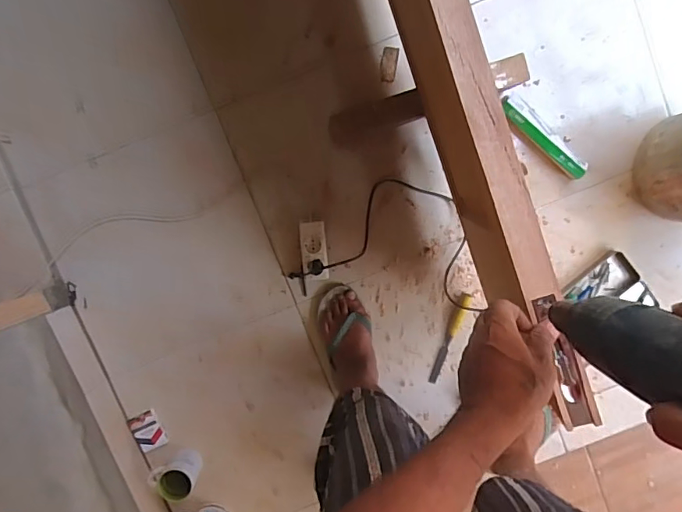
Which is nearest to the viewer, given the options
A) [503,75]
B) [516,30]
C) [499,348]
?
[499,348]

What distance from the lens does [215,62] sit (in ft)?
3.629

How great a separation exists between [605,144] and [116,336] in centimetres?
126.3

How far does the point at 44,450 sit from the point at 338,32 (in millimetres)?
1053

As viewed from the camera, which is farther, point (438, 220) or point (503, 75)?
point (438, 220)

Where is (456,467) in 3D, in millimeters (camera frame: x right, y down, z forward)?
(91, 166, 378)

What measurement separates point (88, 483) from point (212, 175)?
2.349ft

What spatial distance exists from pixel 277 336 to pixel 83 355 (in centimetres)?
46.1

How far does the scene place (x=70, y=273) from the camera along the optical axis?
113.1 cm

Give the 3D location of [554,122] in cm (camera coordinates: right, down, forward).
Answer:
(50.5, -31.7, 113.9)

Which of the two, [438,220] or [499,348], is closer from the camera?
[499,348]

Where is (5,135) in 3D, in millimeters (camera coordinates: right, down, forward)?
(-753, -270, 1078)

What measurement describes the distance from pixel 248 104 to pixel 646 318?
3.228ft

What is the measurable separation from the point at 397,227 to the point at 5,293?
941 mm

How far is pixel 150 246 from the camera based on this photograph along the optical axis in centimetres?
116.4

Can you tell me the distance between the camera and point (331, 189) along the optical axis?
1106mm

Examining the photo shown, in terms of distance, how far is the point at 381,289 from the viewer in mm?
1159

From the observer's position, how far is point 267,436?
3.976ft

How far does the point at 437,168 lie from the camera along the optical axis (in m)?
1.131

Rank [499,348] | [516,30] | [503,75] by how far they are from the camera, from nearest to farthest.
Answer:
[499,348]
[503,75]
[516,30]

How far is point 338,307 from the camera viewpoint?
1134 mm

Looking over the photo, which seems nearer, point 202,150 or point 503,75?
point 503,75

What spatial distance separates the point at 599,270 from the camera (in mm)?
1178
